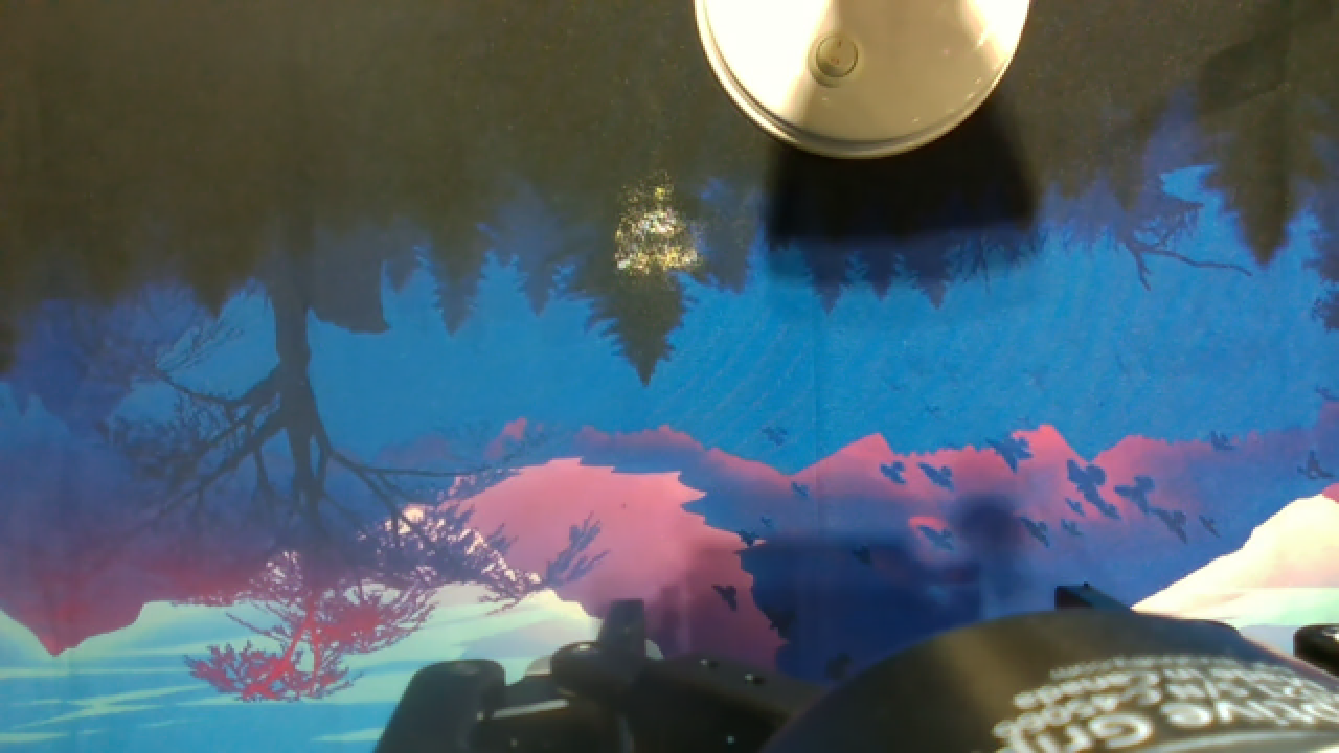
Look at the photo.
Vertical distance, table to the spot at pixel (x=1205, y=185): 0.000 m.
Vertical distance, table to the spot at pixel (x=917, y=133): 0.016 m.
